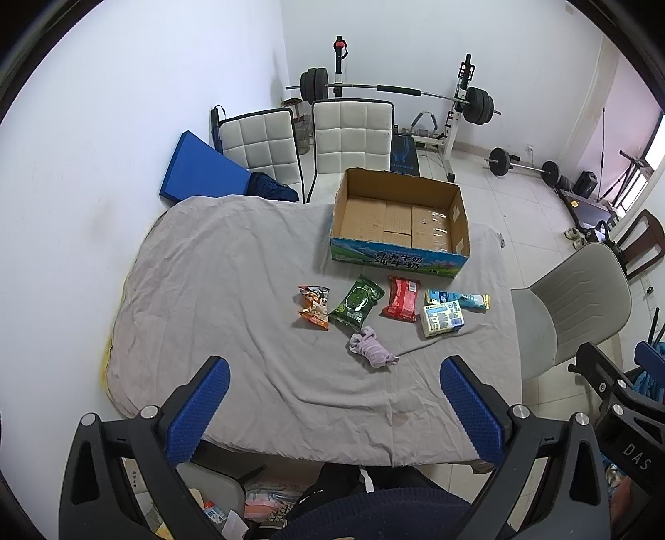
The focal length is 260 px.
**Could you estimate how much farther the spot at pixel (451,233) is from the camera than the spot at pixel (300,405)?
(1) 376 mm
(2) 187 mm
(3) 265 mm
(4) 132 mm**
2

**Measure how far the spot at pixel (188,131) and the spot at pixel (184,270) are from each other.
(1) 494 mm
(2) 760 mm**
1

**What's the as-the-crow-flies distance from the spot at pixel (451,233) to the spot at pixel (486,192)?
(1) 1442 mm
(2) 258 mm
(3) 813 mm
(4) 458 mm**
1

